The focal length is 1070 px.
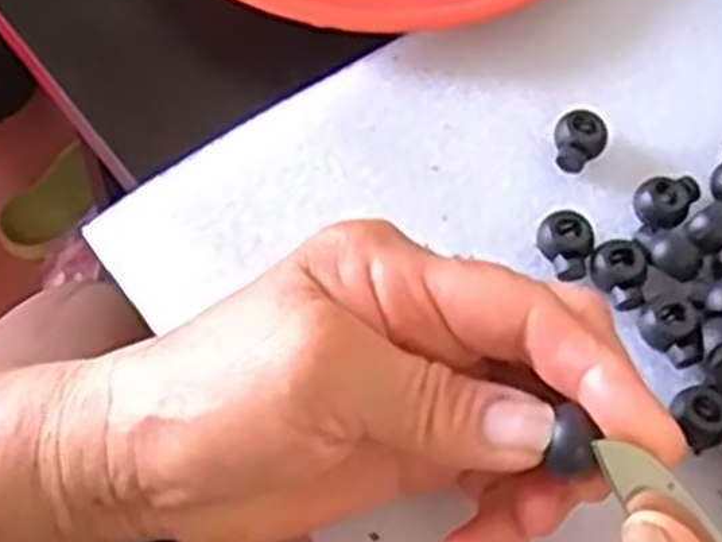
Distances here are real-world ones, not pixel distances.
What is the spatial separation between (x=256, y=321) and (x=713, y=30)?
0.231m

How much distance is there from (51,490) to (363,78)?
0.176m

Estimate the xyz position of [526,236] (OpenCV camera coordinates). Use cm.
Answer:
(5.4, -1.1, 35.0)

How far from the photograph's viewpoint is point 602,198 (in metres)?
0.357

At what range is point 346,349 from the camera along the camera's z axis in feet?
0.827

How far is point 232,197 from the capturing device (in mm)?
347

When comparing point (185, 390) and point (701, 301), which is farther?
point (701, 301)

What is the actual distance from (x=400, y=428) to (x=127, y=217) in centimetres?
13.2

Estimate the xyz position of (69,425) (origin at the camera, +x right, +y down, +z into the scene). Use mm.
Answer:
(-74, 39, 276)

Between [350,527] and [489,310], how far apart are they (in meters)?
0.082

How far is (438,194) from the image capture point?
35.5 cm

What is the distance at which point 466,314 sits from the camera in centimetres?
26.3

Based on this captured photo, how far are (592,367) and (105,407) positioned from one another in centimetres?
12.2

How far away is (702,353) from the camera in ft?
1.050

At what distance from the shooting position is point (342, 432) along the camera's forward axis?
257 mm

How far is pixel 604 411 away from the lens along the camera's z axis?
0.253 m

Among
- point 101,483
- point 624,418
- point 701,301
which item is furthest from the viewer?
point 701,301

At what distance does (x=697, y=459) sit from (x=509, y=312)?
9.4 centimetres

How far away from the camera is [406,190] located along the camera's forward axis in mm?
354

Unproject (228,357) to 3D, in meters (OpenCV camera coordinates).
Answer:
(-0.032, 0.021, 0.262)

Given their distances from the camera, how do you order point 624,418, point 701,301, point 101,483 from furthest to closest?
point 701,301 > point 101,483 > point 624,418

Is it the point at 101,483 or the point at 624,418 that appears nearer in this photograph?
the point at 624,418
